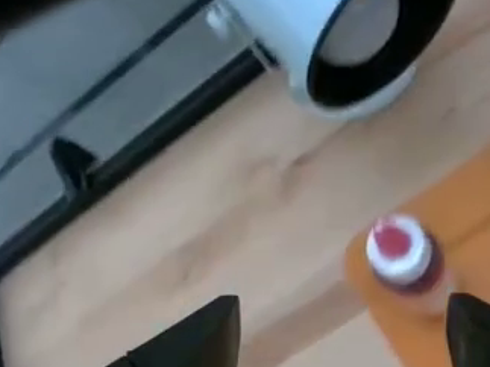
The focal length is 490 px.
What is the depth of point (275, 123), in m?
0.401
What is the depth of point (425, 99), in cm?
34.6
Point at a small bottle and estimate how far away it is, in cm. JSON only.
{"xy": [405, 254], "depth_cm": 21.7}
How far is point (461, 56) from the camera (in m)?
0.344
